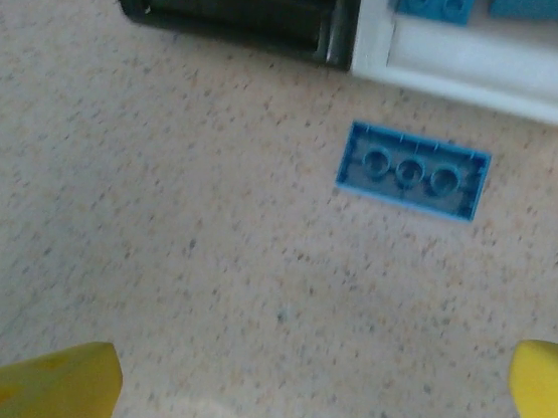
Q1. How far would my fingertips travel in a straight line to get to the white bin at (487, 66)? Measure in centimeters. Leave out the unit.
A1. 13.4

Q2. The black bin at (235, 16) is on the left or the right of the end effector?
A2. left

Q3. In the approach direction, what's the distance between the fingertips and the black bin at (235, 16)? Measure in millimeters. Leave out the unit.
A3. 133

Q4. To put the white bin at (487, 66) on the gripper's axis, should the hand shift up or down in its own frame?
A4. up

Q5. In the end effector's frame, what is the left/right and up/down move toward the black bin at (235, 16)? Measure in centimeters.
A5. 3.5 to the left and 7.5 up

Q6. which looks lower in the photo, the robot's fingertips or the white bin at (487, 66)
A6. the robot's fingertips

